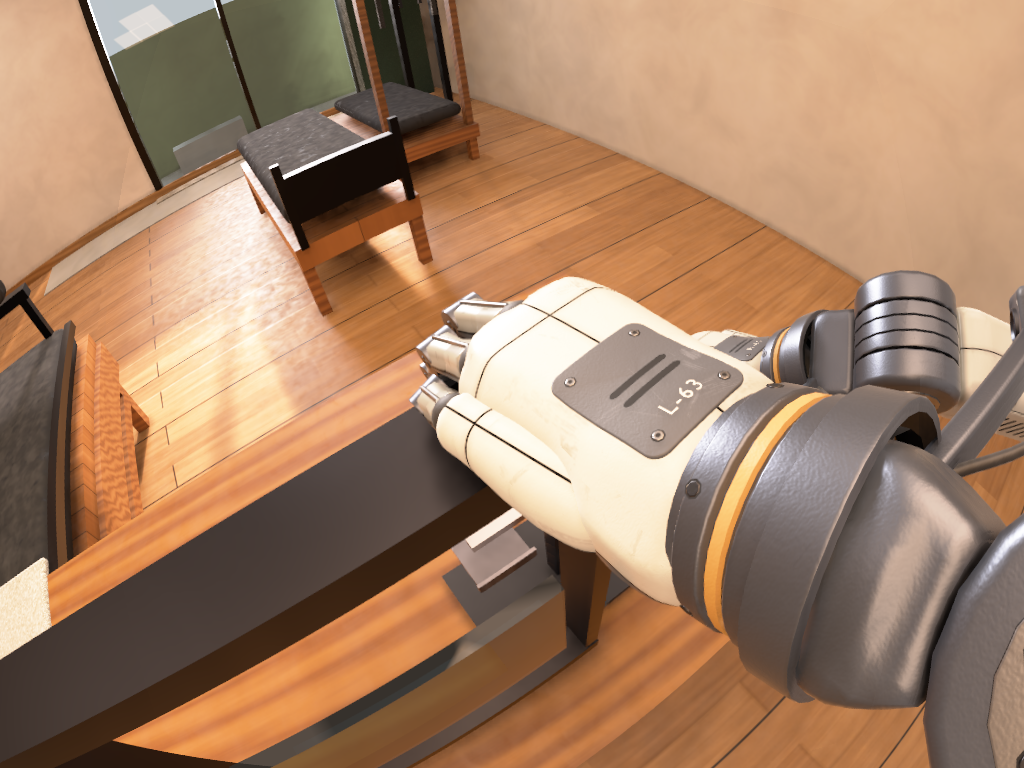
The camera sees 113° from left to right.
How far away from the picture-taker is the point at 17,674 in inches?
5.72

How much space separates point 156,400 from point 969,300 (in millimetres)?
4059

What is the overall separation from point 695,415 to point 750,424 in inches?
0.78

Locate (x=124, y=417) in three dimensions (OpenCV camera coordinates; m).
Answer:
(-1.724, 0.149, 1.860)

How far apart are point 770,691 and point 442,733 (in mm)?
1144

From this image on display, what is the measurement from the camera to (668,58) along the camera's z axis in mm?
2563

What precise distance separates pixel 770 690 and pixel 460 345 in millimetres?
1570

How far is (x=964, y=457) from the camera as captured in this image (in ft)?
0.277

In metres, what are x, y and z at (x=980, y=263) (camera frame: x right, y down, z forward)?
(2.122, -0.546, 1.627)

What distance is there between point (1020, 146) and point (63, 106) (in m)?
6.616

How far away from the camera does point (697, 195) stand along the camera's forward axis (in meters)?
2.943

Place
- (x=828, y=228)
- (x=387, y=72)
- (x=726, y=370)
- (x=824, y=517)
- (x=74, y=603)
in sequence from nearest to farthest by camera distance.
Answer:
(x=824, y=517), (x=726, y=370), (x=74, y=603), (x=828, y=228), (x=387, y=72)

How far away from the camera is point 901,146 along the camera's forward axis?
5.628ft

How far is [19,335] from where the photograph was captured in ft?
9.853

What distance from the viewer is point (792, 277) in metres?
2.360

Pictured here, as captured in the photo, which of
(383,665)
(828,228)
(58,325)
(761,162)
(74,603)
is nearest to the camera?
(383,665)

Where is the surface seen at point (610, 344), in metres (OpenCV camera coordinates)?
(0.027, -0.011, 0.139)

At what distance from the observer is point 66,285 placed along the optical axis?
337.8 centimetres

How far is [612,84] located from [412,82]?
6.150 feet

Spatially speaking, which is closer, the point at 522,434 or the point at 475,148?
the point at 522,434

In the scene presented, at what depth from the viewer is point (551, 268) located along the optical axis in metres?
2.555

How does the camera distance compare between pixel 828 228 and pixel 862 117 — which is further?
pixel 828 228

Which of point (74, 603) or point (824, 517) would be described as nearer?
point (824, 517)
